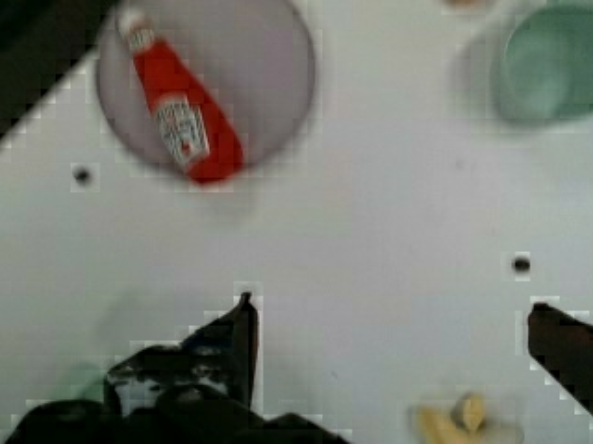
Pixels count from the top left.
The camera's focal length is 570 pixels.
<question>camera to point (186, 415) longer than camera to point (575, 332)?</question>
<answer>no</answer>
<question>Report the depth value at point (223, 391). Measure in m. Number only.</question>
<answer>0.109</answer>
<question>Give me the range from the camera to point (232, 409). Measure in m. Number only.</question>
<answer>0.099</answer>
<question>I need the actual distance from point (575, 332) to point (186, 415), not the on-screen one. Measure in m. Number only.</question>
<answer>0.105</answer>
